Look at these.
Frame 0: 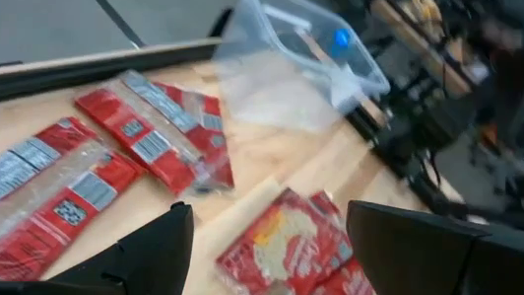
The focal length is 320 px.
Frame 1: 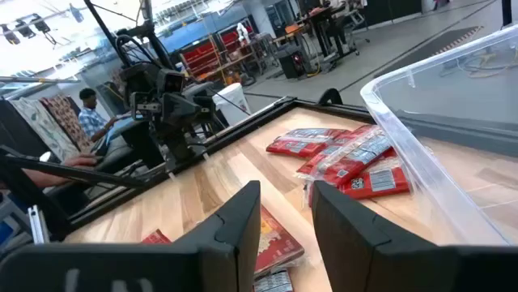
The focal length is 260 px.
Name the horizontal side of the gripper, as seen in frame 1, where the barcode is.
Right.
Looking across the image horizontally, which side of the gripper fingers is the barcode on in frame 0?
Left.
